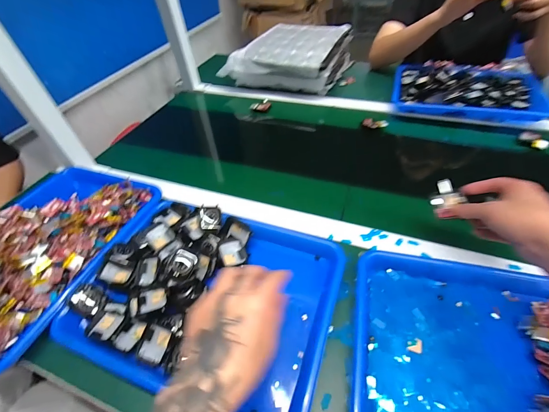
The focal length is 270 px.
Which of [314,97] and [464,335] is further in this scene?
[314,97]

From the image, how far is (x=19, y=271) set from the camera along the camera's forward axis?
1.225 feet

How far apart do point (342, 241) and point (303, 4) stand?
5.776 ft

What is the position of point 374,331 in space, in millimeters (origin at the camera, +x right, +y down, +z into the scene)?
(122, 153, 335)

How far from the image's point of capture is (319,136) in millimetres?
770

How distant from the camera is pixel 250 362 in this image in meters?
0.230

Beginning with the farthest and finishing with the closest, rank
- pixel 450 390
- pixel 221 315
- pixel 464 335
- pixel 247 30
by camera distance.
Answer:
pixel 247 30 → pixel 464 335 → pixel 450 390 → pixel 221 315

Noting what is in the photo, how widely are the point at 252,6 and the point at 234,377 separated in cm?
208.2

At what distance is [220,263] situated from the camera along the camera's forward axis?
395 mm

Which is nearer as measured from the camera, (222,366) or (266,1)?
(222,366)

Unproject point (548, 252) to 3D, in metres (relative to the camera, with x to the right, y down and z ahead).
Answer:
(0.267, 0.045, 0.266)

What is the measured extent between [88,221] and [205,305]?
29.1 cm

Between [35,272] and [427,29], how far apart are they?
0.959 meters

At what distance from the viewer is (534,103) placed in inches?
24.20

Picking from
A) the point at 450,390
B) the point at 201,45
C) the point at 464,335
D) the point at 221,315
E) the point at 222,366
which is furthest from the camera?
the point at 201,45

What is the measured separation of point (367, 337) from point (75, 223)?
449mm

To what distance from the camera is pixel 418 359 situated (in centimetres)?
31.4

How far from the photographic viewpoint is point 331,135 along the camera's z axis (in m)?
0.734

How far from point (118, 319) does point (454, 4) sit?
90.4 cm

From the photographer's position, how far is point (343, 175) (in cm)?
72.6

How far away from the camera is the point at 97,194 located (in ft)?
1.514

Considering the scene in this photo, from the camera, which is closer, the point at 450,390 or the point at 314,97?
the point at 450,390

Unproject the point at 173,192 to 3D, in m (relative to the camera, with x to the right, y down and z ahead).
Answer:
(-0.191, -0.026, 0.517)
